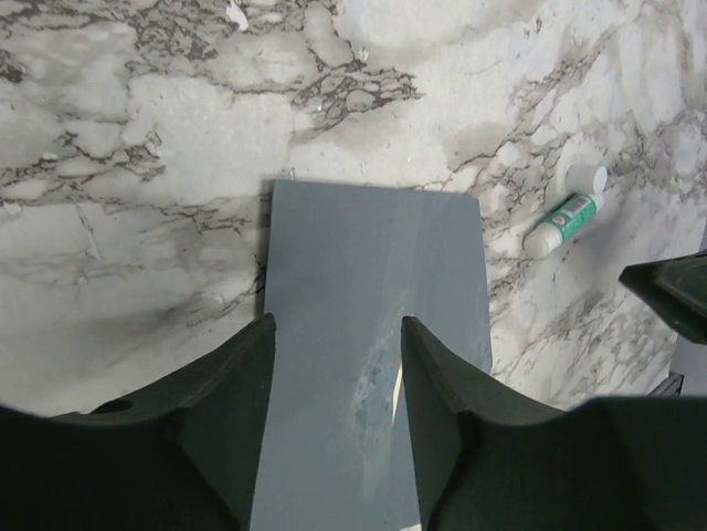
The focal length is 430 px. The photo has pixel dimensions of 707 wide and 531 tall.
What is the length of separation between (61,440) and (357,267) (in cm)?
16.6

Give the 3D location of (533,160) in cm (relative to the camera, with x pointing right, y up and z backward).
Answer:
(11.3, 7.1, -27.7)

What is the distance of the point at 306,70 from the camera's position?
0.542 ft

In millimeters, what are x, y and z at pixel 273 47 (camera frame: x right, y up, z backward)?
(-30, 81, -155)

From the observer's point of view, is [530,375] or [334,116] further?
[530,375]

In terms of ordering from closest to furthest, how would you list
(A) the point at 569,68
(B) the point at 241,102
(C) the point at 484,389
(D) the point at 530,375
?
(C) the point at 484,389
(B) the point at 241,102
(A) the point at 569,68
(D) the point at 530,375

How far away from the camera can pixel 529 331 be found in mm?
333

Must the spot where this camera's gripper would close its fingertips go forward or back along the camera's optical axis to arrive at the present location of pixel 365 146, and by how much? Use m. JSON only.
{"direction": "forward", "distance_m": 0.043}

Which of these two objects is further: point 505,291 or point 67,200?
point 505,291

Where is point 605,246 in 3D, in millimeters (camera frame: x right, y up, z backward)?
(223, 22, -385)

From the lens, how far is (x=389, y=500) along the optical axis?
27.1cm

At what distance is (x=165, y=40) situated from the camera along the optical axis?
133 mm

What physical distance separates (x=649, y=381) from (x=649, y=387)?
15 mm

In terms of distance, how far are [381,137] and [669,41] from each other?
332 millimetres

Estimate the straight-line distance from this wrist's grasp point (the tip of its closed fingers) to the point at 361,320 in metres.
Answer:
0.067

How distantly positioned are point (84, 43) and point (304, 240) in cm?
9.7

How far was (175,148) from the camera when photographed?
14.3 centimetres

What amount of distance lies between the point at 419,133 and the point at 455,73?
37 mm

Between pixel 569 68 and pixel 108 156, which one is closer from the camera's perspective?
pixel 108 156

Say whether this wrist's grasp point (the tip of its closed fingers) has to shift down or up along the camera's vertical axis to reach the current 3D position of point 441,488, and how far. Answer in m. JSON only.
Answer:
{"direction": "down", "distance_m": 0.022}

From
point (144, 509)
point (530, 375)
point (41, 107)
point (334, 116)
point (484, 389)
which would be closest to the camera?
point (144, 509)

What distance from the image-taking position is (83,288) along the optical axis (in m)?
0.136

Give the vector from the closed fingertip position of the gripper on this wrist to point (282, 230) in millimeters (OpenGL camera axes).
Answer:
(-23, 35, -25)

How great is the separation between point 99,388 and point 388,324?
0.133m

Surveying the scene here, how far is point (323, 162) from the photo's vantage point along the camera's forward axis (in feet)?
0.591

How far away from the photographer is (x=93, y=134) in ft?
0.420

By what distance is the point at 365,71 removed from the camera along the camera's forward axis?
0.597 ft
